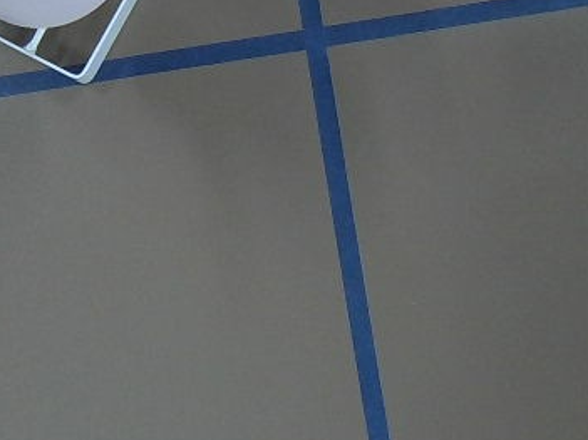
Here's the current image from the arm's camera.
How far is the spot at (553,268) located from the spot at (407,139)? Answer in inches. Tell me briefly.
approx 3.6 inches
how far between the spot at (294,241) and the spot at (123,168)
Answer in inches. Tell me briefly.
Approximately 3.5 inches.
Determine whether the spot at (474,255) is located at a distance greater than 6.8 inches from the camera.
Yep
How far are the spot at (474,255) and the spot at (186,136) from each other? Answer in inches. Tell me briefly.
Straight line: 5.8 inches.
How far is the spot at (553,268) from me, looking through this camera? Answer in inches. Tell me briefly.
Around 14.6 inches.
